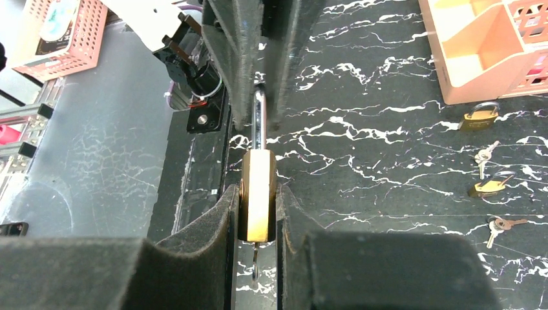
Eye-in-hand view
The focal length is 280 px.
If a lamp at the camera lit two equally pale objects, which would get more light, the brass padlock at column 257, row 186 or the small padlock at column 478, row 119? the brass padlock
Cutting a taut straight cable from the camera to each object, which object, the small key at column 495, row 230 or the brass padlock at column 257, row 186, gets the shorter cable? the brass padlock
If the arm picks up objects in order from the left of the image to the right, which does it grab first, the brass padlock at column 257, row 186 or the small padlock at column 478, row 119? the brass padlock
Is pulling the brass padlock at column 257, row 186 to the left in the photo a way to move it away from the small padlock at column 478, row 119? yes
